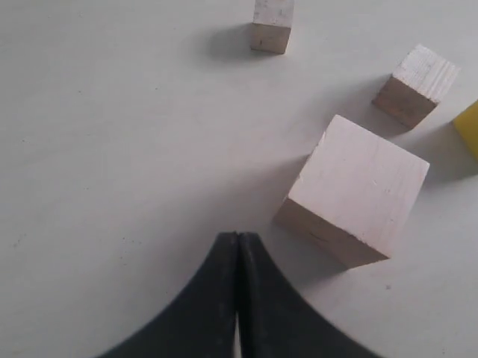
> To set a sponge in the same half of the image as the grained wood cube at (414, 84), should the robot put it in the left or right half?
right
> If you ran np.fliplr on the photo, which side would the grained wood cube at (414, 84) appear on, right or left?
left
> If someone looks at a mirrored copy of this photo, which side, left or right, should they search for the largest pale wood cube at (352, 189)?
left
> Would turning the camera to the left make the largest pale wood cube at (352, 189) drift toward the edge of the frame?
yes
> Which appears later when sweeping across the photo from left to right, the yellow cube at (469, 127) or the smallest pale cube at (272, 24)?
the yellow cube
